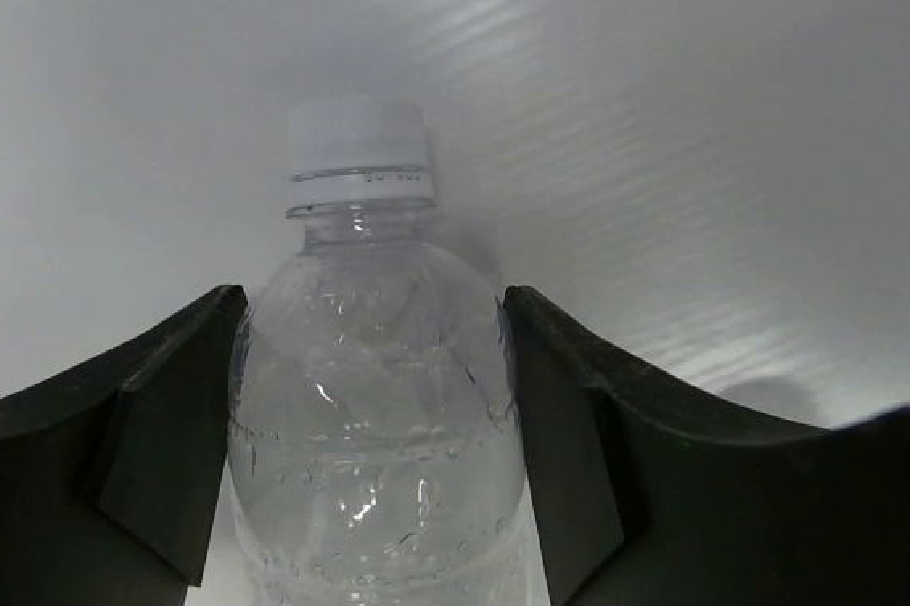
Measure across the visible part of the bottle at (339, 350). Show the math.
True size ≈ 5.6 cm
Edge pixels: (237, 350), (510, 350)
Apparent size = 510 − 237 = 273 px
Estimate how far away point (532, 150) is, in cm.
15.1
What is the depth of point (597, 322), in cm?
15.4
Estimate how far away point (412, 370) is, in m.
0.118
